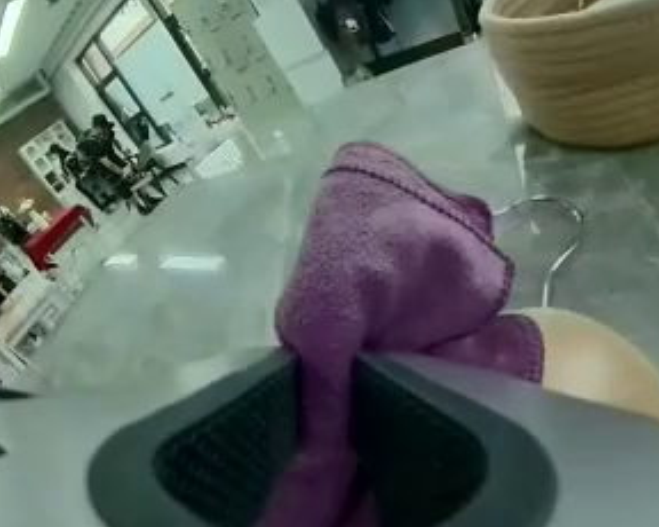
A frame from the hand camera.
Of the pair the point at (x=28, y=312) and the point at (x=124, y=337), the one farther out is the point at (x=28, y=312).
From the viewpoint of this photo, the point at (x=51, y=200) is 4497 millimeters away.
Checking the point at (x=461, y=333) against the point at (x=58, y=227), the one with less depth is the point at (x=461, y=333).
